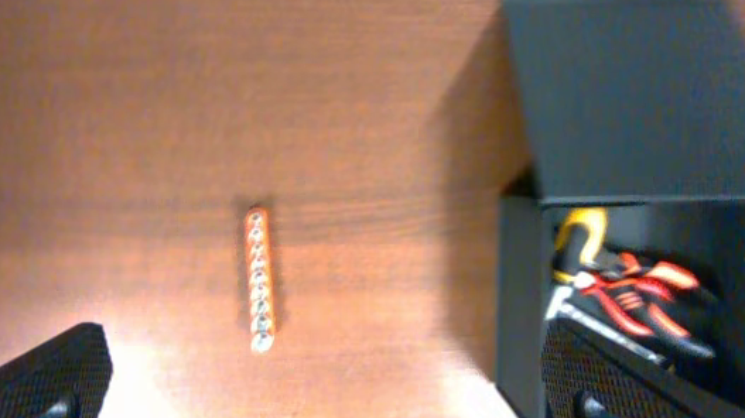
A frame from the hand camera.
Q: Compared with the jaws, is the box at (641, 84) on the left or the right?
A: right
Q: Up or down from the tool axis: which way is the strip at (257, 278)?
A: down
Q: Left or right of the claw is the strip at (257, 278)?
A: left
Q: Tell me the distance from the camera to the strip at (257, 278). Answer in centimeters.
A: 40.1
